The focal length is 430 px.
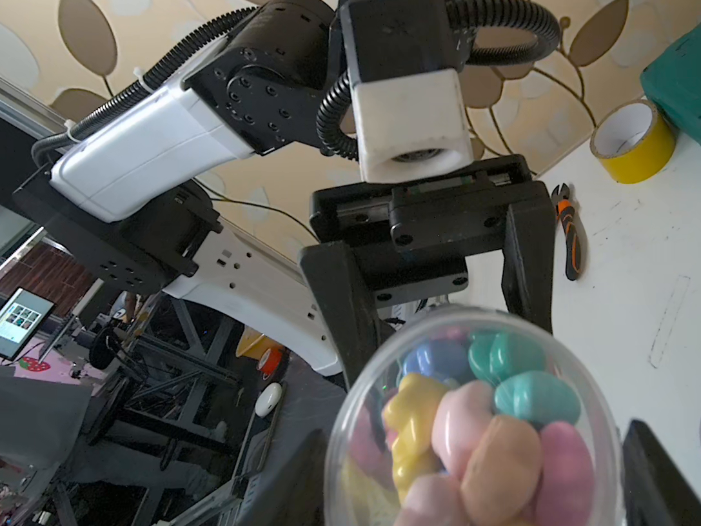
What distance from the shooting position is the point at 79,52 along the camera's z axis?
0.72 meters

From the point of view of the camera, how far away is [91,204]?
384 mm

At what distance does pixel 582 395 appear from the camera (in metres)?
0.09

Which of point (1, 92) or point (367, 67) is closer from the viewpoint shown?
point (367, 67)

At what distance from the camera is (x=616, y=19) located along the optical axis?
0.51 metres

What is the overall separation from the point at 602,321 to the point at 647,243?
0.09 m

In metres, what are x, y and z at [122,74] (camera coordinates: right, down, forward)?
(-0.330, -0.270, 0.733)

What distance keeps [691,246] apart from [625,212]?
3.73 inches

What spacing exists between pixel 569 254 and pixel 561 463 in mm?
454

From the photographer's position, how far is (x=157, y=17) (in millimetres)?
662

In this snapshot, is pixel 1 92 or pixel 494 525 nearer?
pixel 494 525

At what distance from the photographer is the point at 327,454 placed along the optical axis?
0.10 meters

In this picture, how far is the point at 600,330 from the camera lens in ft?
1.37

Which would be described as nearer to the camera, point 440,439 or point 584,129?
point 440,439

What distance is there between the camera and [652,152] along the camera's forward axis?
1.373 ft

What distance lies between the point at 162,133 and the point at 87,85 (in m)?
0.56

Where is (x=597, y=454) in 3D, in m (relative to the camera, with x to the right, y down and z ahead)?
(0.053, 0.038, 0.087)

